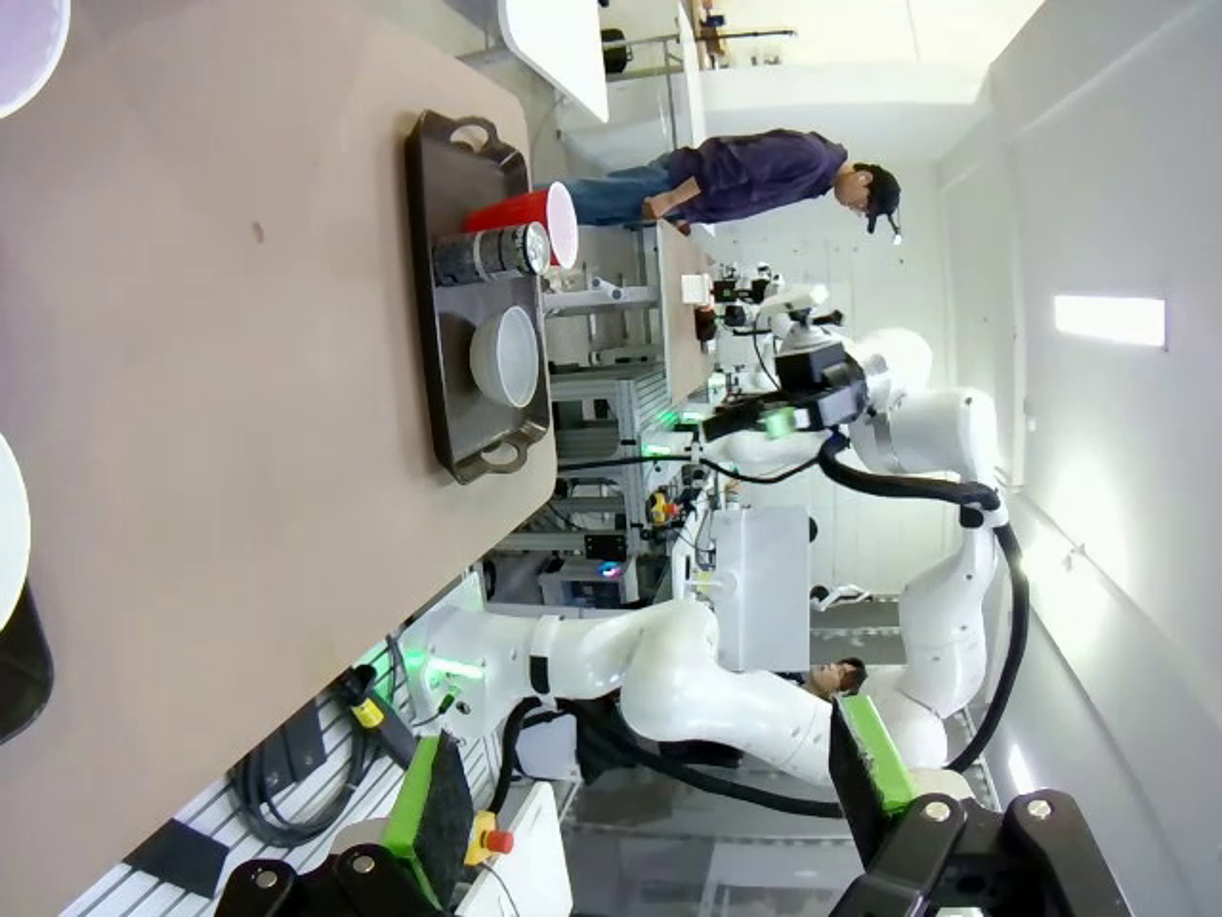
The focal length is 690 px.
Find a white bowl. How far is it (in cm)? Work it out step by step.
Pixel: (503, 348)
Opposite edges: (504, 312), (504, 404)
Size in the image = 404 − 312 = 92 px
True size ≈ 10.7 cm
Depth = focal length × true size / size in the image = 690 × 10.7 / 92 = 80.2 cm
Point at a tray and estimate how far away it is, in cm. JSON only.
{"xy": [455, 180], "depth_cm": 71.3}
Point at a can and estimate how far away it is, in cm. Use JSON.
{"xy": [485, 256], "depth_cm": 63.7}
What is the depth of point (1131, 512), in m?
2.232
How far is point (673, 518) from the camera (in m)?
2.198
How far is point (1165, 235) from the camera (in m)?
1.865
